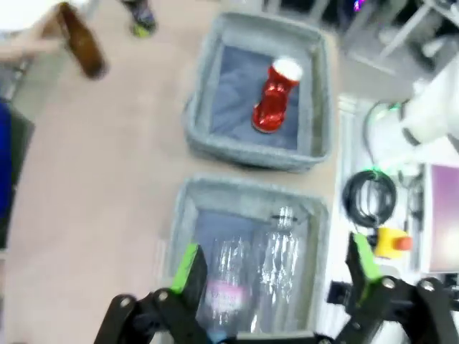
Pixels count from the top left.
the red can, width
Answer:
0.043 m.
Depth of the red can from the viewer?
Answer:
0.360 m.
